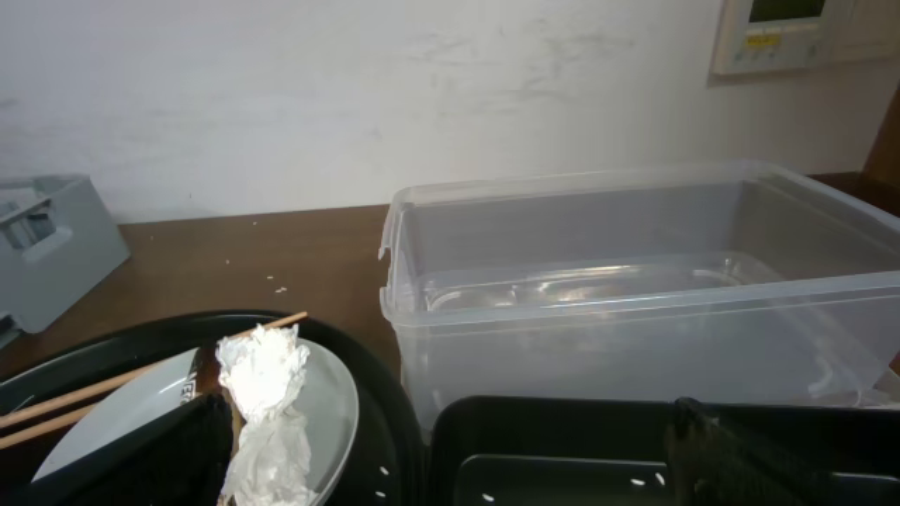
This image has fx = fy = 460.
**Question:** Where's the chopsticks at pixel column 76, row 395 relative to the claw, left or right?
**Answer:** left

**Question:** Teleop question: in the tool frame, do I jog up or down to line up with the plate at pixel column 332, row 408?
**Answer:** down

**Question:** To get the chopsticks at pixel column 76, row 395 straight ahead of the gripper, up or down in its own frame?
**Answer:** down

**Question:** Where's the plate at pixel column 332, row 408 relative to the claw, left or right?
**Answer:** left

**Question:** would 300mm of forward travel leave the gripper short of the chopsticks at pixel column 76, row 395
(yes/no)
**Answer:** no

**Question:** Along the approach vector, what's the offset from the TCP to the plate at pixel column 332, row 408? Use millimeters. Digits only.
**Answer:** 165

